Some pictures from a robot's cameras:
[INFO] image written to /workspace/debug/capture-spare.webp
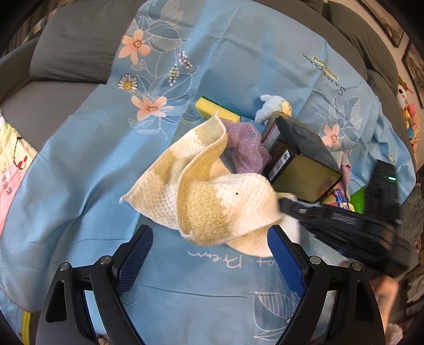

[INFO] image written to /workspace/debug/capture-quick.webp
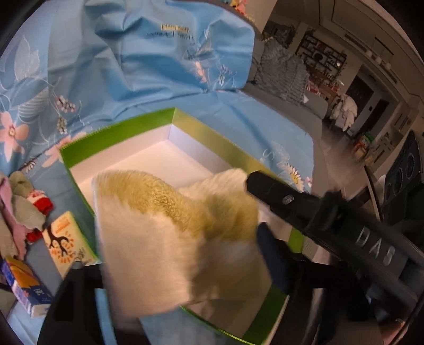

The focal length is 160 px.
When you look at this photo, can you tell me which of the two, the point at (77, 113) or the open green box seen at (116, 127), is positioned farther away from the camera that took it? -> the point at (77, 113)
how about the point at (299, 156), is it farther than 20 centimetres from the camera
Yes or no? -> yes
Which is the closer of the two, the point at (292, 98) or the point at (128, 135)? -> the point at (128, 135)
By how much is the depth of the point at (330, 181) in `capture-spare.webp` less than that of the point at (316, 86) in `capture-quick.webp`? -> 82.4 centimetres
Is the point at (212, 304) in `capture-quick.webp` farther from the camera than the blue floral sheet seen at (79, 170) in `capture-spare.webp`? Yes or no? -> no
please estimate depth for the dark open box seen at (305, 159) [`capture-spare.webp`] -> approx. 20.4 centimetres
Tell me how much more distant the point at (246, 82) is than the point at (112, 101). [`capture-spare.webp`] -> approx. 6.1 centimetres
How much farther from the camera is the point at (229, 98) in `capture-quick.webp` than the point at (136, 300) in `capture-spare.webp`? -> 41.4 centimetres
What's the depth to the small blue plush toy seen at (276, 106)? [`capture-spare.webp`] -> approx. 29.2 centimetres
